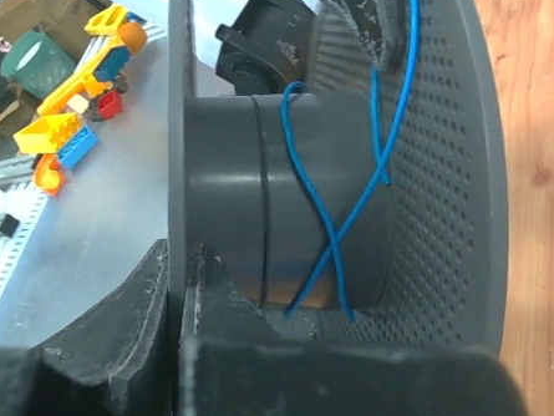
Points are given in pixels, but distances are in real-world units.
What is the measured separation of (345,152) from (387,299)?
4.8 cm

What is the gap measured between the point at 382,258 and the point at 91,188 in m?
0.60

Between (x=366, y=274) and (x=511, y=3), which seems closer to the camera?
(x=366, y=274)

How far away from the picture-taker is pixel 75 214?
2.245 feet

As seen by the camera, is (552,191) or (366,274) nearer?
(366,274)

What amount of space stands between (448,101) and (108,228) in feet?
1.82

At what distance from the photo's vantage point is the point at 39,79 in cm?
288.2

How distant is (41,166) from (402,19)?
0.72 meters

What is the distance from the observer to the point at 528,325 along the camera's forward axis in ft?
1.18

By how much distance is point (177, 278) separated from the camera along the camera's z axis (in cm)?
10.4

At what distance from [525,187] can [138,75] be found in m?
0.58

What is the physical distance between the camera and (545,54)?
46.1 centimetres

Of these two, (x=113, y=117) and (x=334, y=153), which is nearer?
(x=334, y=153)

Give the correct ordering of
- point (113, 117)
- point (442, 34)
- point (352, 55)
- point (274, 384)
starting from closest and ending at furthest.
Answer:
point (274, 384) < point (442, 34) < point (352, 55) < point (113, 117)

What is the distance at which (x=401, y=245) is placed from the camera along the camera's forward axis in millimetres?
166

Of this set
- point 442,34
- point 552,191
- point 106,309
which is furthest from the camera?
point 552,191

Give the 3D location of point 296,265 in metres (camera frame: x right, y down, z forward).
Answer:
(0.006, 0.019, 0.180)

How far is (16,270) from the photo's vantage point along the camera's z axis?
2.250 ft

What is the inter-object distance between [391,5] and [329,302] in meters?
0.10

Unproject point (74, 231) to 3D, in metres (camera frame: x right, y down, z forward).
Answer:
(-0.263, 0.030, 0.665)

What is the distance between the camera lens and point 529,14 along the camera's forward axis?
19.37 inches

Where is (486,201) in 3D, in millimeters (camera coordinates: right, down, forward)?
(44, -2, 121)

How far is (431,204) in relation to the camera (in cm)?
14.6
